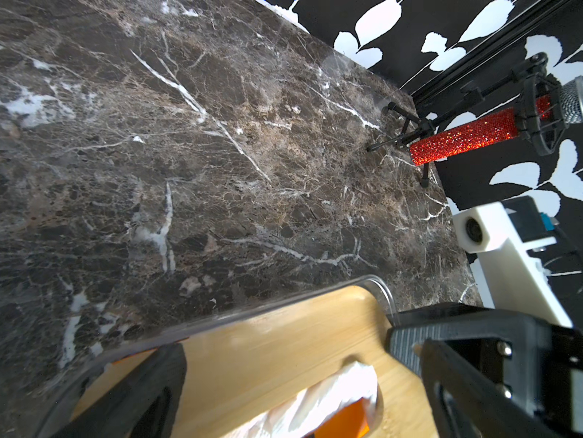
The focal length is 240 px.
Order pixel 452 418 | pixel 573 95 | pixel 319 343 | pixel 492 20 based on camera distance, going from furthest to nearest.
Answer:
pixel 492 20 → pixel 573 95 → pixel 319 343 → pixel 452 418

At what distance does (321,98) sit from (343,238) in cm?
21.7

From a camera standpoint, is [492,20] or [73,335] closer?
[73,335]

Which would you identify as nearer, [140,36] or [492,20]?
[140,36]

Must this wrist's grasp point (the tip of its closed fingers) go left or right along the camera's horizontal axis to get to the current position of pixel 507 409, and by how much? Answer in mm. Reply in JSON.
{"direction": "right", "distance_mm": 51}

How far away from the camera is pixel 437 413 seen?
0.085m

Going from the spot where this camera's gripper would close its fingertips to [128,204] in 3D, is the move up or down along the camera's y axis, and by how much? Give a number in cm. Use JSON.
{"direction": "up", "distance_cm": 5.9}

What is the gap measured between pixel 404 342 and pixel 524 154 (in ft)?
2.095

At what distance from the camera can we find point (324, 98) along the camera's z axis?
0.397 m

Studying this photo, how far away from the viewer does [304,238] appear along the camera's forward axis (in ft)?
0.940

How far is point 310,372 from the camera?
129mm

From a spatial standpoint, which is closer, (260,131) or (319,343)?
(319,343)

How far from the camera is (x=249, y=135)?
0.282 meters

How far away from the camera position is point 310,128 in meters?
0.353

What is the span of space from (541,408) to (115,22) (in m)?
0.412

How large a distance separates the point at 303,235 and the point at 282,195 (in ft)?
0.165

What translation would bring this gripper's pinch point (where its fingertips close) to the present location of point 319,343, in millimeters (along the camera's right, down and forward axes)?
(12, 17, 43)

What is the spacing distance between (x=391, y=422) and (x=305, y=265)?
0.504 ft

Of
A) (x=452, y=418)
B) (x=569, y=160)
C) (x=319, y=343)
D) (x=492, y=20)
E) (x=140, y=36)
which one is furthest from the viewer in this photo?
(x=492, y=20)

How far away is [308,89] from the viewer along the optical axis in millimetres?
378

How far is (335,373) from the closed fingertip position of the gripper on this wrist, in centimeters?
5.2

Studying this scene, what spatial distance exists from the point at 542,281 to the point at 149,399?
0.731ft

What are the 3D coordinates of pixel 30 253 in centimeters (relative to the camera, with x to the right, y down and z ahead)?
(-15.7, 1.9, 15.5)

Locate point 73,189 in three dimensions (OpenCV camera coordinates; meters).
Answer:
(-0.151, -0.019, 0.175)

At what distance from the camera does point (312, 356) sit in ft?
0.439

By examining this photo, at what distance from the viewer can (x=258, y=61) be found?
1.071 feet

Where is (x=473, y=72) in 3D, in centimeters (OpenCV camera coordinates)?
(47.2, -35.5, 60.7)
